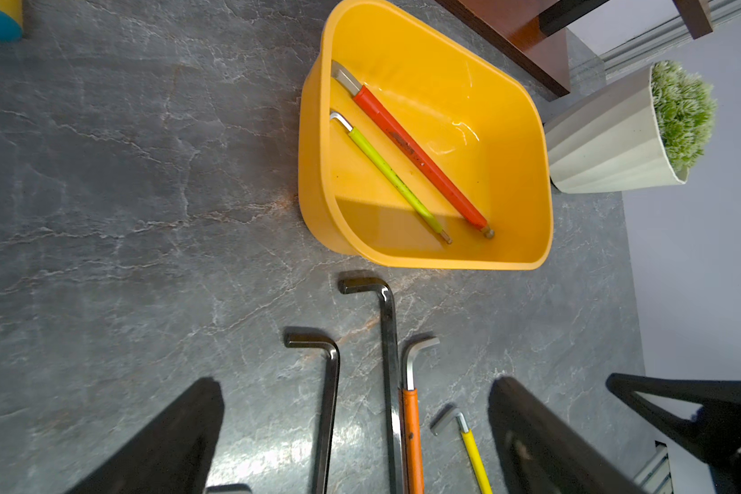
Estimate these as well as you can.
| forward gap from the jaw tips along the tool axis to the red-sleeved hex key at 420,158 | 20.5 cm |
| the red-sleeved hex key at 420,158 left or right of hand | right |
